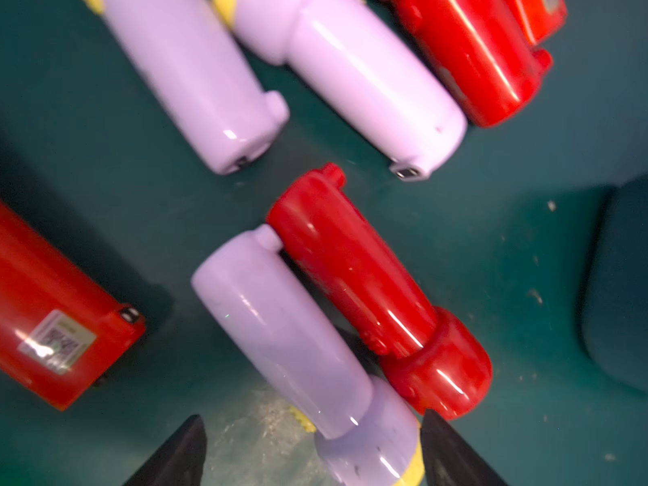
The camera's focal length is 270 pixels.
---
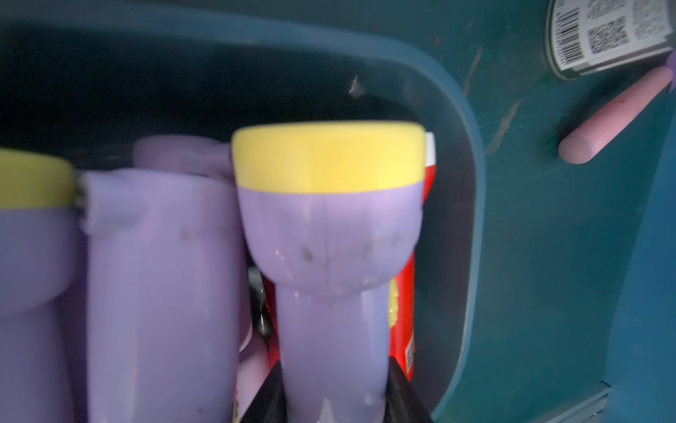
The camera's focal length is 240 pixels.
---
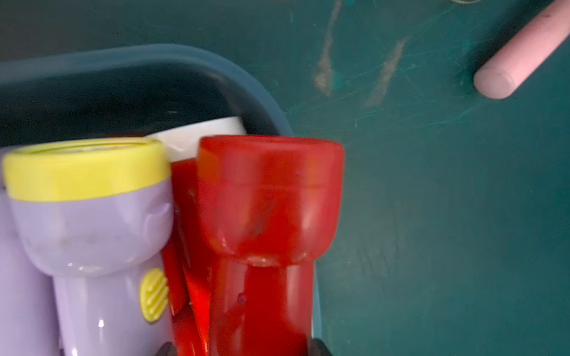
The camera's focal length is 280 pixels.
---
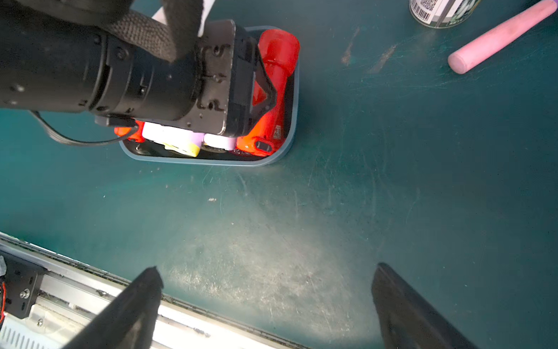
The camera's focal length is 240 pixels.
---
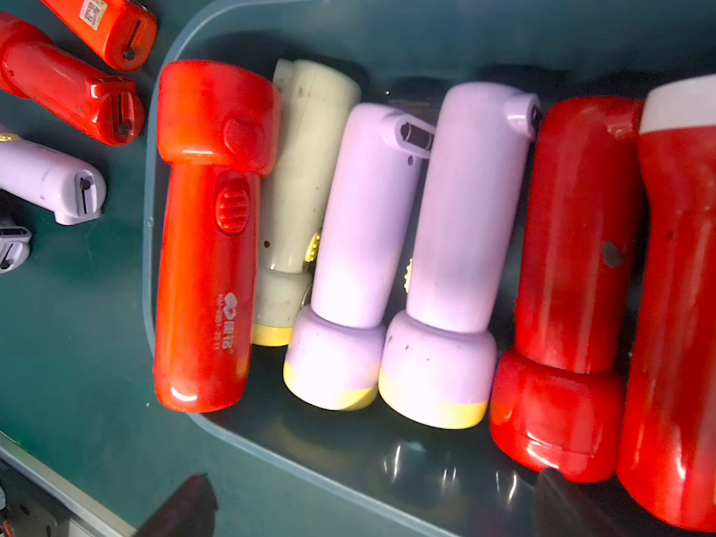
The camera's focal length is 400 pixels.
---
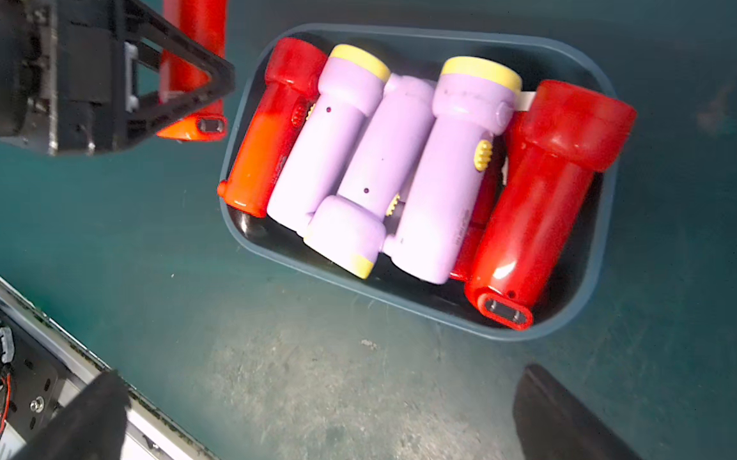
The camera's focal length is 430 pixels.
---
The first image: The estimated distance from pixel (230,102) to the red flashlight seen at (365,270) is 8 centimetres.
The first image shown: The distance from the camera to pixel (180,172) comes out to 12 centimetres.
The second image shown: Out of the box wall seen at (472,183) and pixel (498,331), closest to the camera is the box wall seen at (472,183).
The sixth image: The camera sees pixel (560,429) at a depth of 9 centimetres.
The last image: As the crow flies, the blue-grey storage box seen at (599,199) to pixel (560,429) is 19 centimetres.
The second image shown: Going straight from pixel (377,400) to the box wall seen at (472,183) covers 8 centimetres.
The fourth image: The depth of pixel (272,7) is 35 centimetres.
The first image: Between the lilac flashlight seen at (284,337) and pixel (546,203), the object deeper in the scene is pixel (546,203).
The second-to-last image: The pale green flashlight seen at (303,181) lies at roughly 18 centimetres from the camera.
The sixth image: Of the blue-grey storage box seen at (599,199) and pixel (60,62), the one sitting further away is the blue-grey storage box seen at (599,199).
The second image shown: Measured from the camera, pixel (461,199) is 10 centimetres away.
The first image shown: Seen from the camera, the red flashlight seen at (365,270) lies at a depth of 11 centimetres.
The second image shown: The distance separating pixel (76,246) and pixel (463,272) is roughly 14 centimetres.
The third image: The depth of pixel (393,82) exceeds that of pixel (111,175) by 13 centimetres.
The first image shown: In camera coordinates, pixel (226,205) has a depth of 13 centimetres.
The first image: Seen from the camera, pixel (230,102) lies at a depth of 10 centimetres.
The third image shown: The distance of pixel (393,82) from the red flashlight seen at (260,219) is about 17 centimetres.
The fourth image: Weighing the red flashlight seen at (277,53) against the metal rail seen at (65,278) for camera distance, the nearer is the red flashlight.
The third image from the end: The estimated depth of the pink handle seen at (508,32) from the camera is 27 centimetres.
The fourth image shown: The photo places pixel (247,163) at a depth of 26 centimetres.
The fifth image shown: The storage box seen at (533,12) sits 13 centimetres from the camera.
